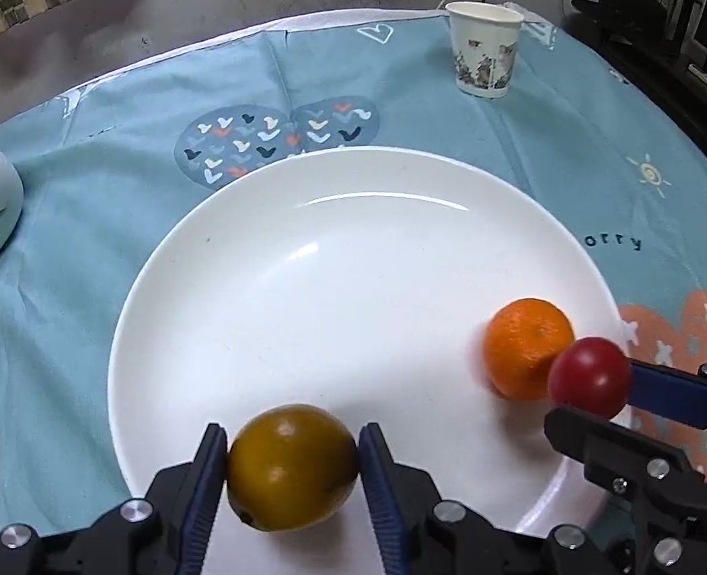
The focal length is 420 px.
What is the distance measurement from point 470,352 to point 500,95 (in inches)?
10.56

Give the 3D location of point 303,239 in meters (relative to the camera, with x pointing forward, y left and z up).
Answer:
(0.238, 0.029, 0.028)

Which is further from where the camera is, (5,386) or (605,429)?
(5,386)

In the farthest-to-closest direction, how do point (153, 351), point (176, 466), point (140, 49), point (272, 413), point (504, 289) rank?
1. point (140, 49)
2. point (504, 289)
3. point (153, 351)
4. point (272, 413)
5. point (176, 466)

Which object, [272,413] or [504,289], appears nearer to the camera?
[272,413]

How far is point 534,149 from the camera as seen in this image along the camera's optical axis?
0.303 metres

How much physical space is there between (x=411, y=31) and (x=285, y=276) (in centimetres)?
36.2

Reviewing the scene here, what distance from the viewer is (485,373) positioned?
0.197 m

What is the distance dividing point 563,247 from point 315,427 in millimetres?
178

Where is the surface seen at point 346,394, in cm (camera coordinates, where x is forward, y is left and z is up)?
(19.2, 0.3, -5.1)

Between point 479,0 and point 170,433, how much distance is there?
3.748 feet

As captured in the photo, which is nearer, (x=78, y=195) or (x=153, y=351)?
(x=153, y=351)

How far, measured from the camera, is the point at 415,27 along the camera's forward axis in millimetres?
416

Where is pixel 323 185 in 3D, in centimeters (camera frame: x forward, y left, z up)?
(24.5, 1.7, 6.2)

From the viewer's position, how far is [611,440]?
0.101 metres

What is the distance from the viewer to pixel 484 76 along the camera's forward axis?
0.331 metres

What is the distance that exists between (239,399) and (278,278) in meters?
0.071

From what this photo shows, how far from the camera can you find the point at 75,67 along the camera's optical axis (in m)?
0.700

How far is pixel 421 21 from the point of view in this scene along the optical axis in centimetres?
42.6

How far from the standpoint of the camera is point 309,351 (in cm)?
20.4

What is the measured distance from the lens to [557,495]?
152mm

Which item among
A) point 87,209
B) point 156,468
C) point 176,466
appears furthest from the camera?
point 87,209

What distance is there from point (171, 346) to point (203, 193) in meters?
0.127
